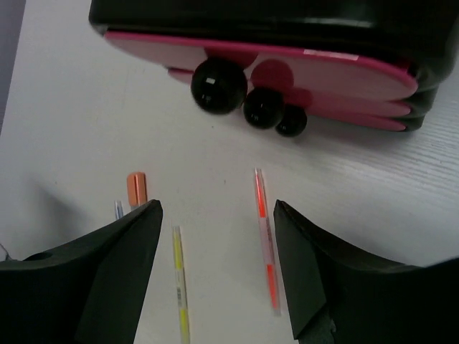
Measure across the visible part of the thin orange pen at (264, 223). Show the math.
Real size ≈ 15.3 cm
Edges: (256, 168), (277, 314)
Size in the image = √((277 - 256)² + (314 - 168)²) = 148 px
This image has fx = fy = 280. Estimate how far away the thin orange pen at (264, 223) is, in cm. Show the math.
Depth = focal length · real size / size in the image = 280 · 15.3 / 148 = 28.9 cm
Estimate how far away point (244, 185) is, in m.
0.311
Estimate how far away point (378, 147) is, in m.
0.246
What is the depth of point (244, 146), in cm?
31.3
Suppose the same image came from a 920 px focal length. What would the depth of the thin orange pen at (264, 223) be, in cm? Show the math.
Depth = focal length · real size / size in the image = 920 · 15.3 / 148 = 95.1 cm
